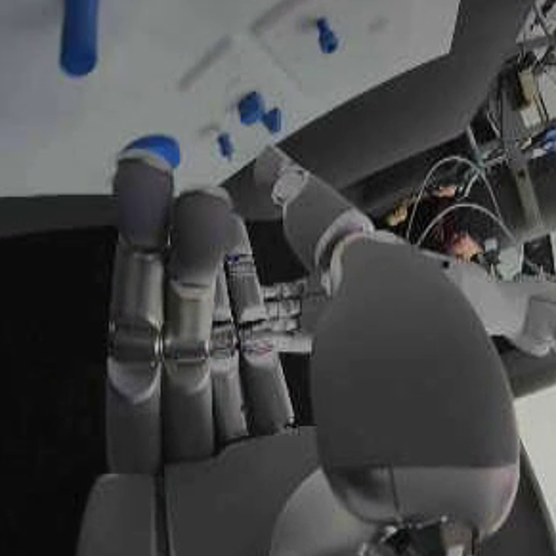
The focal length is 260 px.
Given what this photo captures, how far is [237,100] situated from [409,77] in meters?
0.21

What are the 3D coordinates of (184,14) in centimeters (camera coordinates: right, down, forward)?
(-5.8, -12.6, 11.7)

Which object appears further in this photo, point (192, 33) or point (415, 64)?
point (415, 64)

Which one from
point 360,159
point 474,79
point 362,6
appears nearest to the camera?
point 362,6

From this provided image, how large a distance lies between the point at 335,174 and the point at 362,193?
2.928 ft

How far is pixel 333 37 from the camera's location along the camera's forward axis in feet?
0.48

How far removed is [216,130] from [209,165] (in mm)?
72

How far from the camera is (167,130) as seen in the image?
21.6 centimetres

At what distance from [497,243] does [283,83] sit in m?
1.19

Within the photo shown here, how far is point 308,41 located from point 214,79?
78 millimetres

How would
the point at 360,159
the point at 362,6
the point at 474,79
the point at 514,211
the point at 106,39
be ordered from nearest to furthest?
the point at 106,39 < the point at 362,6 < the point at 474,79 < the point at 360,159 < the point at 514,211

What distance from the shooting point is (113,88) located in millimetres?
142

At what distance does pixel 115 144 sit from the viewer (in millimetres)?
198

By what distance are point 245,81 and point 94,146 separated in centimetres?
14.2

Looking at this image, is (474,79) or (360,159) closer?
(474,79)

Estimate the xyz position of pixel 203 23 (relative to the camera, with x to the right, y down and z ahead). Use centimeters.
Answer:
(-4.9, -12.9, 12.9)

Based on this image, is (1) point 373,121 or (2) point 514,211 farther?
(2) point 514,211

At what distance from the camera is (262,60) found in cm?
17.7

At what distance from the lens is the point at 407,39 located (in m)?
0.18

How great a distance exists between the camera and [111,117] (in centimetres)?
16.6

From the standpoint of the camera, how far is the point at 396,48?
7.68 inches

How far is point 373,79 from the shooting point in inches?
9.49

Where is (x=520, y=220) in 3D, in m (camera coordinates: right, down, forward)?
(1.063, -0.209, 0.801)
